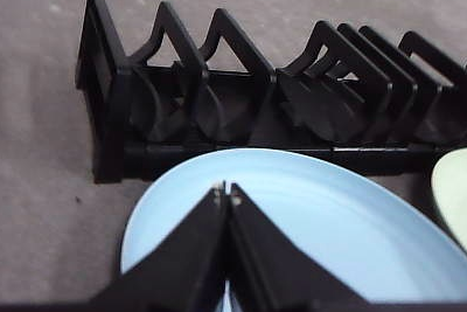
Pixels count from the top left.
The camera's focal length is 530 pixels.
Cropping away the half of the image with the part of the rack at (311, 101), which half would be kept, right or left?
Left
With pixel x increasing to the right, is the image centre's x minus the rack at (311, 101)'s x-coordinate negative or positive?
Negative
